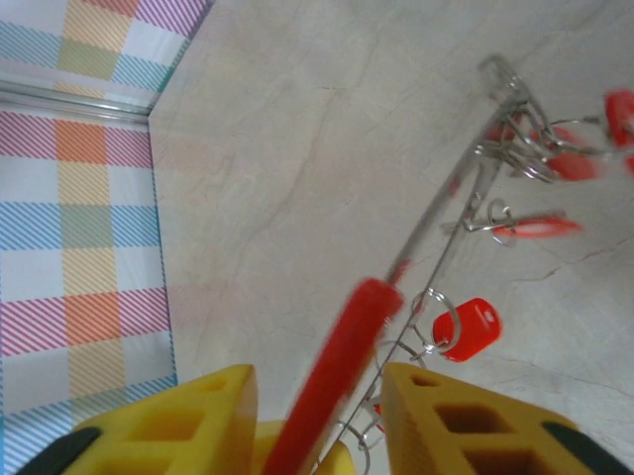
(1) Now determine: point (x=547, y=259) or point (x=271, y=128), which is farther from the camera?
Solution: point (x=271, y=128)
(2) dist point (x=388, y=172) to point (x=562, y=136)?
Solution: roughly 12.7 cm
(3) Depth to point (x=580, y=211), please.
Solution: roughly 21.3 cm
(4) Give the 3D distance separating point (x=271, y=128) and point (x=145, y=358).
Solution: roughly 53.1 cm
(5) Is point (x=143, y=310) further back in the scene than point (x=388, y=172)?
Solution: yes
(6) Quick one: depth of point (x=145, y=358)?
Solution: roughly 73.5 cm
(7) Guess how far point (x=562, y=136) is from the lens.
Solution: roughly 21.9 cm
